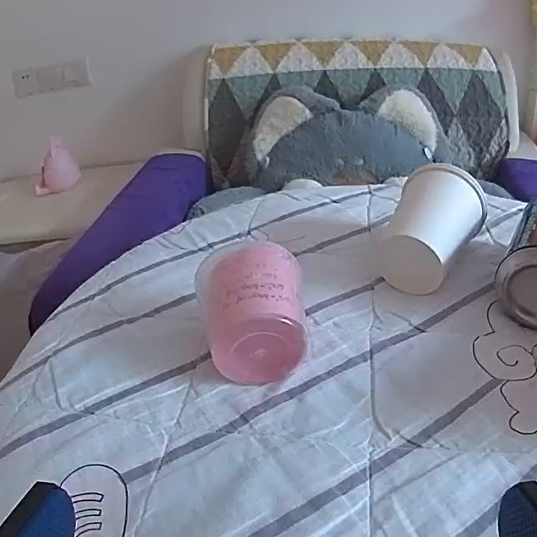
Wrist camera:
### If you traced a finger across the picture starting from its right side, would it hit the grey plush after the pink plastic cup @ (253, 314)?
no

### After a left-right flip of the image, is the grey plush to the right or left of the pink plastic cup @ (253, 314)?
left

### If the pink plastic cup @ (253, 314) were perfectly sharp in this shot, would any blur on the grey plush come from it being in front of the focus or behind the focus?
behind the focus

